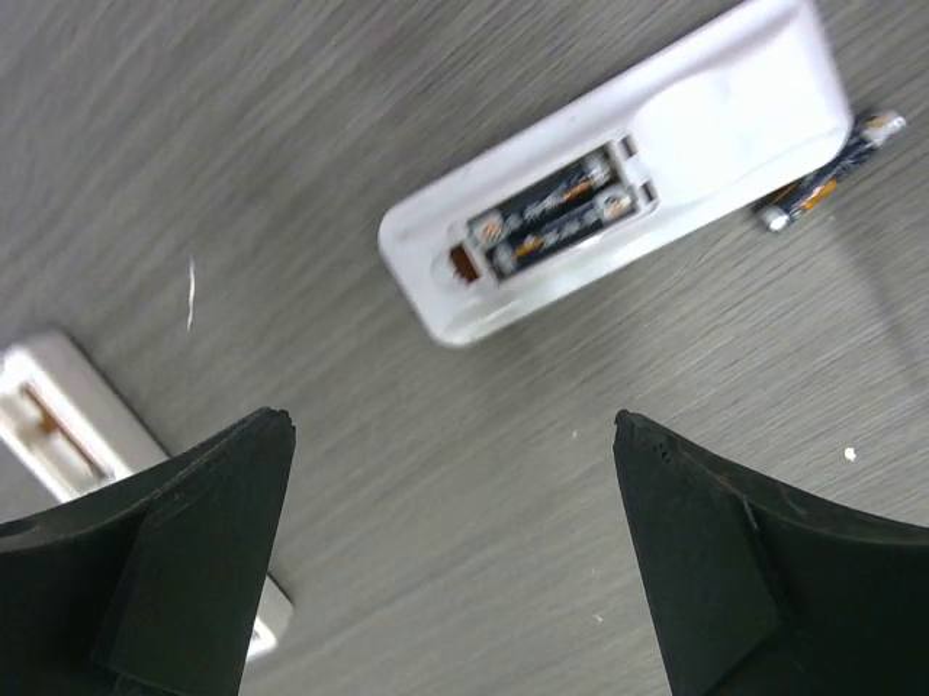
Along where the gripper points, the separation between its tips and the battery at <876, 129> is 6.6 cm.
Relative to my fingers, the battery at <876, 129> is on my right.
